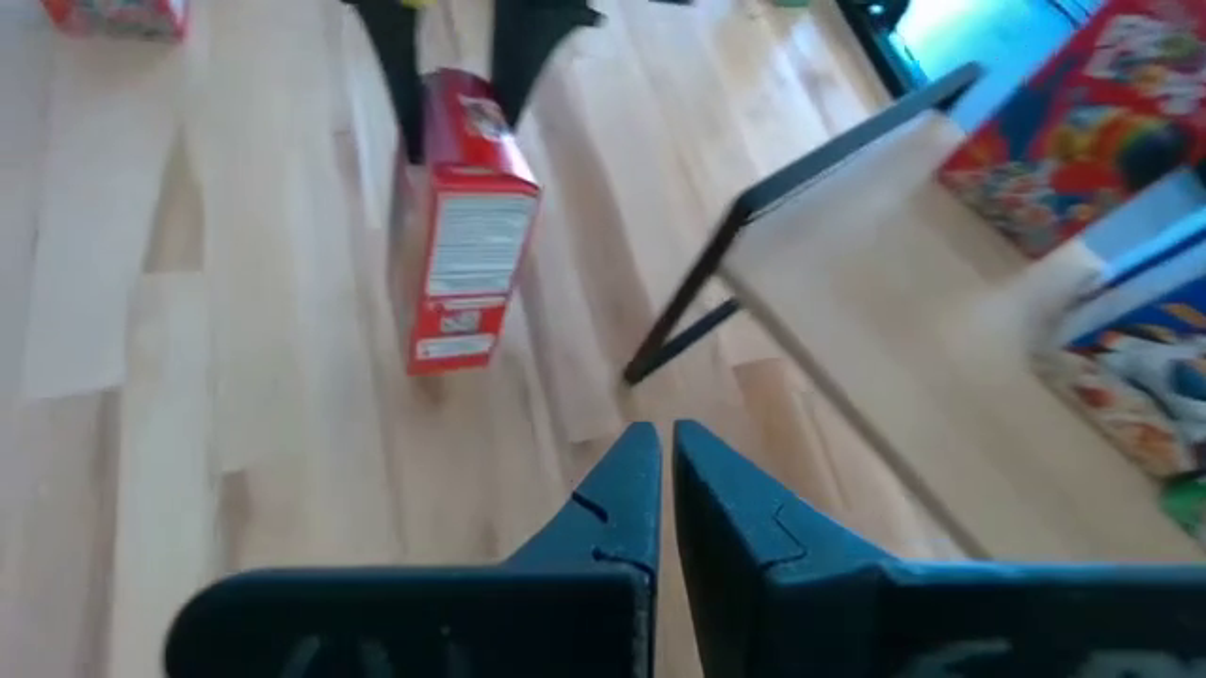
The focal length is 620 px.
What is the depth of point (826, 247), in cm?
28.9
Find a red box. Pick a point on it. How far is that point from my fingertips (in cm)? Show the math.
Where the fingertips would meet: at (671, 444), depth: about 10.9 cm
Red box: at (462, 232), depth: about 24.5 cm
Ahead = object depth - fingertip depth = 24.5 - 10.9 = 13.6 cm
Right of the fingertips: about -7.0 cm
Down from the fingertips: about -6.1 cm
Distance = sqrt(ahead^2 + right^2 + down^2) = sqrt(13.6^2 + (-7.0)^2 + (-6.1)^2) = 16.5 cm
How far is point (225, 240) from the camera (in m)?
0.37
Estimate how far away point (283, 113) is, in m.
0.42
